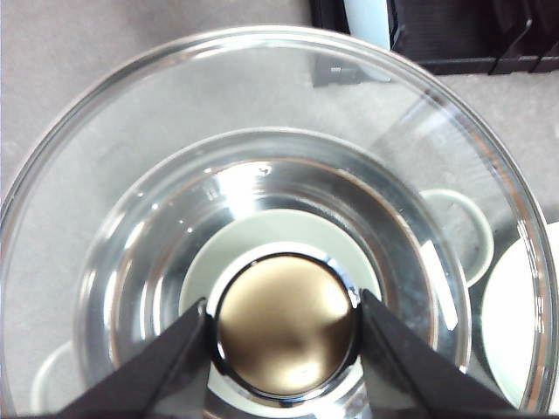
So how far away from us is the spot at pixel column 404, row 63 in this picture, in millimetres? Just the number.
178
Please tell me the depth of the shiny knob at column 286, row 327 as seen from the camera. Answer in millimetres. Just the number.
111
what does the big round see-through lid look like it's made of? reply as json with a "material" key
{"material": "glass"}
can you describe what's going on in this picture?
a clear round lid with a shiny gold-brown knob is seen from above, with a silvery metal pot or bowl below it. dark gripper fingers come in from the bottom on both sides of the knob. there are pale round items at the right on a grey surface, and something black in the top right corner.
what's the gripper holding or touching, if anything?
the knob on the clear lid
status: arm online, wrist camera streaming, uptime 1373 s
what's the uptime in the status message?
1373 s
